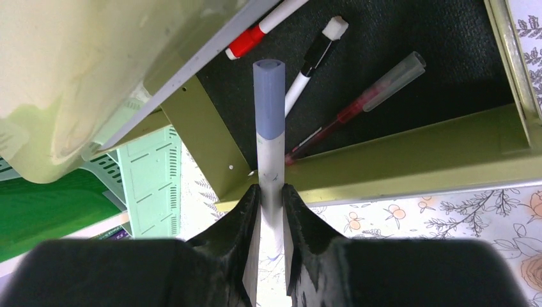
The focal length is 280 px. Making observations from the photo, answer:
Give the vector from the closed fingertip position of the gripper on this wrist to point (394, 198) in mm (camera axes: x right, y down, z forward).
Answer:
(70, 6, 8)

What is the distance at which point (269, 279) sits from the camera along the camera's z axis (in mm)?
414

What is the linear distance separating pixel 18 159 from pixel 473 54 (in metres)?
0.279

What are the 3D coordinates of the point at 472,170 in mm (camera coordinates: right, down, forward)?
(91, 6, 124)

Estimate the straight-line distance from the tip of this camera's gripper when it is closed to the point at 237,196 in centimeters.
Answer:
11.8

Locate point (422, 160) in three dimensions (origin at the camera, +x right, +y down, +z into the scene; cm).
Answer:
(8.1, 0.2, 15.0)

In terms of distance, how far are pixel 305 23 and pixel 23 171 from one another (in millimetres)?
217

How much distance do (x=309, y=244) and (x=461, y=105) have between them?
151mm

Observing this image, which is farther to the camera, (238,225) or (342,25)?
(342,25)

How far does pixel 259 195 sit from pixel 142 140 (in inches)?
10.04

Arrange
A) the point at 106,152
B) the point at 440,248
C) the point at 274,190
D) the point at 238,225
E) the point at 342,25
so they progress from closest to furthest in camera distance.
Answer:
the point at 440,248 < the point at 238,225 < the point at 274,190 < the point at 342,25 < the point at 106,152

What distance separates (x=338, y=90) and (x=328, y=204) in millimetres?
84

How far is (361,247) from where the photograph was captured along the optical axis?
3.3cm

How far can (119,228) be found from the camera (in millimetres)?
473

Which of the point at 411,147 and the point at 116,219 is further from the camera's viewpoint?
the point at 116,219

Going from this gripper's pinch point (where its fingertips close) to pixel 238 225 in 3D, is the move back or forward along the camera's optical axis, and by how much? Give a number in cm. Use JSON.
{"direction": "back", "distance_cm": 6.1}

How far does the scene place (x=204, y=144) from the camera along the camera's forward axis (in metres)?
0.270

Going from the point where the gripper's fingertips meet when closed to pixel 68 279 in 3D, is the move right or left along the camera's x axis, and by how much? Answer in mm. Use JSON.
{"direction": "left", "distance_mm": 22}

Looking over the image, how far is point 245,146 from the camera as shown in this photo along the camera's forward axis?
0.291 m

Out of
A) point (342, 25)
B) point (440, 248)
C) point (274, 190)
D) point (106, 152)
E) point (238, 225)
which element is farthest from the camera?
point (106, 152)

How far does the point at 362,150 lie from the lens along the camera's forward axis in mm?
207

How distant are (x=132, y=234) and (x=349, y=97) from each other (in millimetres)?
388

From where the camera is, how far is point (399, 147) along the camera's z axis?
7.06 inches

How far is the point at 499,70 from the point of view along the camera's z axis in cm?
14.9

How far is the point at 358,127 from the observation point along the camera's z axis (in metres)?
0.210

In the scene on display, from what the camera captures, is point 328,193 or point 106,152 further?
point 106,152

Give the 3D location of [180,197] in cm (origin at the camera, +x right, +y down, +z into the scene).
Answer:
(-15.9, 7.0, 47.3)
